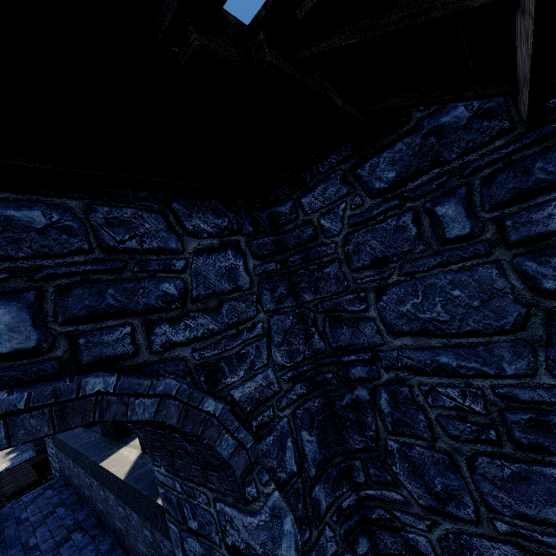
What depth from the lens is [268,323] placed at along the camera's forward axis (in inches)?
133

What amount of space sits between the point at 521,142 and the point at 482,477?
9.89 ft

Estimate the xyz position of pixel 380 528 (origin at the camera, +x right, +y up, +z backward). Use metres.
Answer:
(1.27, -3.11, -3.45)

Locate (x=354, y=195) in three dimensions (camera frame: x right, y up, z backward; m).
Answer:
(0.85, 0.92, -3.08)

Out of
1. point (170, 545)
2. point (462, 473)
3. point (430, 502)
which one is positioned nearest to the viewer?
point (462, 473)

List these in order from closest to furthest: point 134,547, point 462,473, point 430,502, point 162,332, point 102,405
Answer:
1. point 102,405
2. point 162,332
3. point 462,473
4. point 430,502
5. point 134,547

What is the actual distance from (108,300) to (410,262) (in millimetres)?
2770

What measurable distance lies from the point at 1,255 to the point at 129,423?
2667 millimetres

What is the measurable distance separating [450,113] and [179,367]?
3.25m

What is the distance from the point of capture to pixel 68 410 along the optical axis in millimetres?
1788

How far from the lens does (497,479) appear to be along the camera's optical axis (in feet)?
8.53

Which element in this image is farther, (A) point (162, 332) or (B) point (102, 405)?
(A) point (162, 332)

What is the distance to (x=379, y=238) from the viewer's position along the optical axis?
2975mm

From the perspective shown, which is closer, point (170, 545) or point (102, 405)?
point (102, 405)

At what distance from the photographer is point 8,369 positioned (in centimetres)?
171

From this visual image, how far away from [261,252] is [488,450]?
3099mm

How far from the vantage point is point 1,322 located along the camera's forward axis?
1.75m

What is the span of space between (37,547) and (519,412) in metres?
10.4

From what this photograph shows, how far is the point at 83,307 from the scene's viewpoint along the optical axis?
2074mm

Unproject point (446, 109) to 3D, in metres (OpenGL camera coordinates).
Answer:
(1.47, 1.47, -2.43)

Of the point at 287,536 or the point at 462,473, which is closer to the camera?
the point at 287,536

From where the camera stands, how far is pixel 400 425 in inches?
123

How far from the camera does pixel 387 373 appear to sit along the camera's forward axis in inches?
124
